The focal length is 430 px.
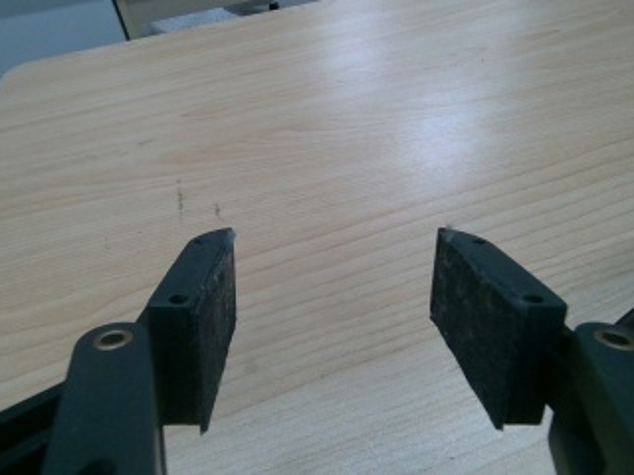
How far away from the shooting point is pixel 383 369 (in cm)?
17.6

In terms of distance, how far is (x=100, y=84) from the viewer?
37.1 cm

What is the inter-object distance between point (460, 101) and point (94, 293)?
0.880 feet

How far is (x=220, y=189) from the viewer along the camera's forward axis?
0.856 ft

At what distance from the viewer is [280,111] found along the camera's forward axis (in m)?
0.318

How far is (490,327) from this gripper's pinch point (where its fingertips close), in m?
0.045

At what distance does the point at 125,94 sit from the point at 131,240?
0.182 meters

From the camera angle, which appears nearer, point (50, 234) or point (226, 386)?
point (226, 386)

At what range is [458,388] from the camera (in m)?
0.168

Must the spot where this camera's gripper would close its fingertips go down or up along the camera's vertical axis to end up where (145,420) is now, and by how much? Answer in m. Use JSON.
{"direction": "down", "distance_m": 0.020}

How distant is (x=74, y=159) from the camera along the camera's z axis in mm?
293

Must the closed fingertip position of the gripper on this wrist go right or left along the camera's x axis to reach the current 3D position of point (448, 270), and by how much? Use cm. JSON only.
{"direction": "right", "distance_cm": 2.6}

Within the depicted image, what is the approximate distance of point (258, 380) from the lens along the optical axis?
0.174 m

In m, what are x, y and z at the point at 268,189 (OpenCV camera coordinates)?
(-0.029, -0.029, 0.258)

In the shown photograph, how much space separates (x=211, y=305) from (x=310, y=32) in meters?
0.396

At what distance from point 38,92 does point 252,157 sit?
23.8cm

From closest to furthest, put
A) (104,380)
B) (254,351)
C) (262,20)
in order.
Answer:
(104,380) → (254,351) → (262,20)

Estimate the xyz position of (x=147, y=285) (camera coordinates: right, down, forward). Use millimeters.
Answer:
(-85, 24, 211)

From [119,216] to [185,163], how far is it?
2.27 inches

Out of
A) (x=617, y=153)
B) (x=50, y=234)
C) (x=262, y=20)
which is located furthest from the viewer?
(x=262, y=20)

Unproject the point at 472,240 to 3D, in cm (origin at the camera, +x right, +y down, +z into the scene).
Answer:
(3.4, 0.1, 9.7)

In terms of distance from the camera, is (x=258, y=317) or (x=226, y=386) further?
(x=258, y=317)

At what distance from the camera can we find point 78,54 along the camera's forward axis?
42.2cm

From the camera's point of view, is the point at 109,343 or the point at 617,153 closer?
the point at 109,343

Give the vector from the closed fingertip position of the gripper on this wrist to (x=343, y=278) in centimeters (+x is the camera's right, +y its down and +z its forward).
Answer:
(1.0, 1.8, 9.7)

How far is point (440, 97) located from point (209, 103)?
175 mm

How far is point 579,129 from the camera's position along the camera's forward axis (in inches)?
11.03
